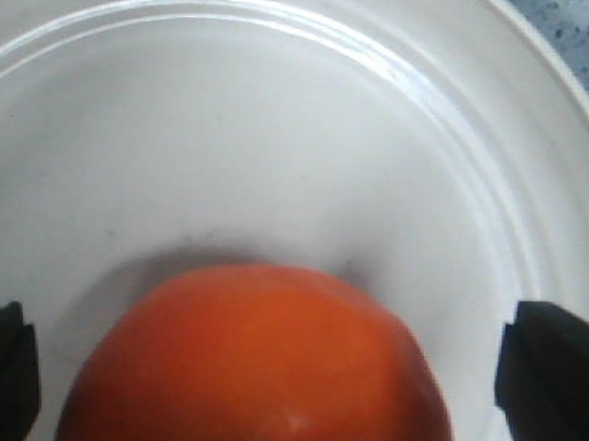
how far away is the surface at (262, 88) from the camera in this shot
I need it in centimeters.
16.7 centimeters or so.
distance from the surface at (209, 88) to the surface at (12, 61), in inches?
Somewhere around 1.7 inches.
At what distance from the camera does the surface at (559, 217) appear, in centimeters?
I'd say 17.3 centimeters.
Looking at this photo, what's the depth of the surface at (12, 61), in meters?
About 0.151 meters.
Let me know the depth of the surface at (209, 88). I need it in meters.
Estimated at 0.164 meters.
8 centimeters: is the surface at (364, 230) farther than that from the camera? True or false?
true
